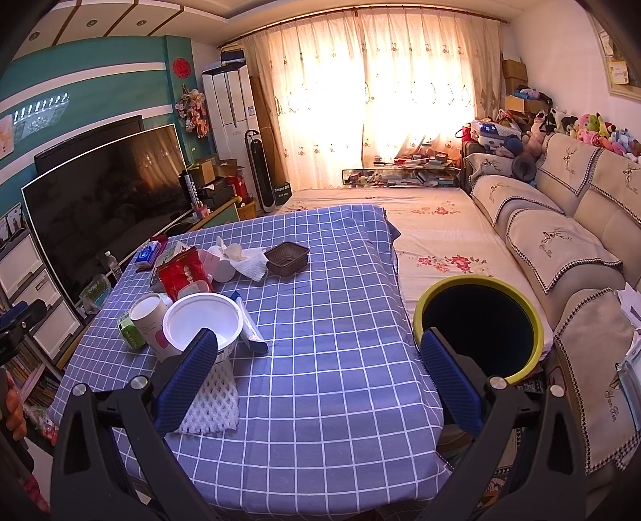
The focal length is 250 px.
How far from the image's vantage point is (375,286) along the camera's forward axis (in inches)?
14.16

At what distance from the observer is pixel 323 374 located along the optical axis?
0.823 feet

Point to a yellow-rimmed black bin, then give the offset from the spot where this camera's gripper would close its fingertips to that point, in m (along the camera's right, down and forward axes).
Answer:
[478, 326], offset (0.321, 0.091, 0.279)

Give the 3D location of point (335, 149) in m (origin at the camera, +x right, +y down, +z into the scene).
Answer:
(0.204, -1.317, 2.656)

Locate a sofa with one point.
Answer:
(561,248)

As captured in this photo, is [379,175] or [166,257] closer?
[166,257]

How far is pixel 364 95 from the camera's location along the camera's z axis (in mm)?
2233

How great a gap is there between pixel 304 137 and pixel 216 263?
2703mm

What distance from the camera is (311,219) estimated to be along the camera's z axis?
55.4 cm

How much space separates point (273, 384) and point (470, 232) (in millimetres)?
1628

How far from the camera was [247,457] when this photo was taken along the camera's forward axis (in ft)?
0.572

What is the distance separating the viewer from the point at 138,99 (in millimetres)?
1394

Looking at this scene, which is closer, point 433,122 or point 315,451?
point 315,451

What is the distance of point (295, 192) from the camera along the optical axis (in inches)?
109.44

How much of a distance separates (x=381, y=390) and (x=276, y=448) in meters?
0.121

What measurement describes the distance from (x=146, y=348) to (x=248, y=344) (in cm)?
19.7

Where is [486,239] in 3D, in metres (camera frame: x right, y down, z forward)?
(1.087, -0.149, 1.321)

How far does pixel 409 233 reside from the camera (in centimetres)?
151.6

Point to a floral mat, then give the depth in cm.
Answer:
[437, 224], 157.3 cm
